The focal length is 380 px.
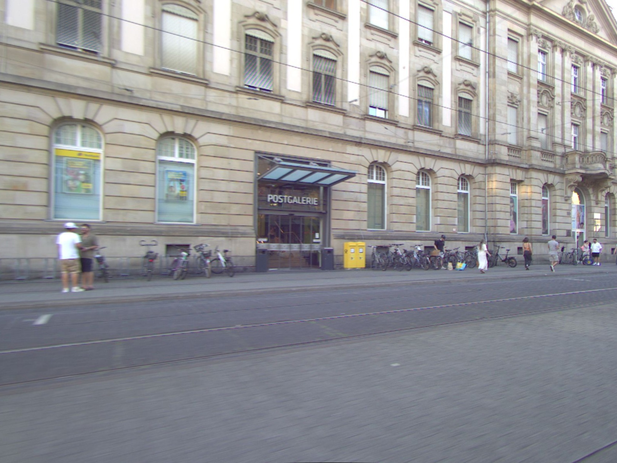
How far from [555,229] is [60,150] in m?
29.1

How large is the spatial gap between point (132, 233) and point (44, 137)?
4.15 m

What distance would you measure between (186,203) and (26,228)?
5.33 metres

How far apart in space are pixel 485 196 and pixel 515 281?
38.3ft

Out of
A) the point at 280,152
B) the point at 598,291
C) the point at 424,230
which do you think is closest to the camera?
the point at 598,291

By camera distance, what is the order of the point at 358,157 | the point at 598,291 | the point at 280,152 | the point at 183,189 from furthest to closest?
the point at 358,157
the point at 280,152
the point at 183,189
the point at 598,291

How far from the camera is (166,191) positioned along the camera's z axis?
15815mm

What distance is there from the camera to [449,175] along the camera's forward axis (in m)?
22.6

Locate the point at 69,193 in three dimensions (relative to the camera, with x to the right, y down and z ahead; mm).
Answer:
(-8722, -1335, 14522)

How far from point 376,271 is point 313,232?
382 cm

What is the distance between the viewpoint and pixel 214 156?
53.2 ft

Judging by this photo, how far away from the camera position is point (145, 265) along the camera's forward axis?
42.8ft

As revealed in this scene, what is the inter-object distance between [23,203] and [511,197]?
26.1 m

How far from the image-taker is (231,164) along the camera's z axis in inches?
651

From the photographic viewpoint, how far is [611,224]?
29.8 meters

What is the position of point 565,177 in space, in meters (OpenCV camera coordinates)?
(18.44, -3.71, 26.11)

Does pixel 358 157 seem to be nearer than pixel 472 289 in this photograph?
No

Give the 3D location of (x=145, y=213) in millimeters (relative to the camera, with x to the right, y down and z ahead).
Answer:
(-6225, -658, 15018)

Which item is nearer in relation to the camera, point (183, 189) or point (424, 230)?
point (183, 189)

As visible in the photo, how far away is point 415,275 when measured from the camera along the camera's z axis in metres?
14.2

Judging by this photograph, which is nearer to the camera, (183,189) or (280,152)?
(183,189)

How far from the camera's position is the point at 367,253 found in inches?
760

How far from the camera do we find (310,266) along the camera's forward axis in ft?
61.0
